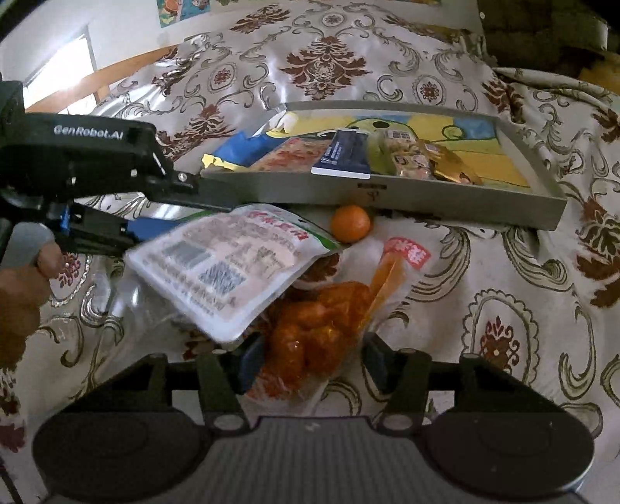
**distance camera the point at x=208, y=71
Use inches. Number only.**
18.1

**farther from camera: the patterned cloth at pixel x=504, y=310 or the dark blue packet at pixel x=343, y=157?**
dark blue packet

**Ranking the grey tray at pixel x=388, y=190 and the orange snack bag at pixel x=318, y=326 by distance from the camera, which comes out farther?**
grey tray

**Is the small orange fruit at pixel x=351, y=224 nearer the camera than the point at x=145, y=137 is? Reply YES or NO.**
NO.

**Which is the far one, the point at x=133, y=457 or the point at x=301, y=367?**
point at x=301, y=367

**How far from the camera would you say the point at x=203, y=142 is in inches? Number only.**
13.4

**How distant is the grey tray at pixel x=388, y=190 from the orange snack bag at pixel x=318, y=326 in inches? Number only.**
5.4

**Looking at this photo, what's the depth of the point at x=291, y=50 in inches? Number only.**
17.9

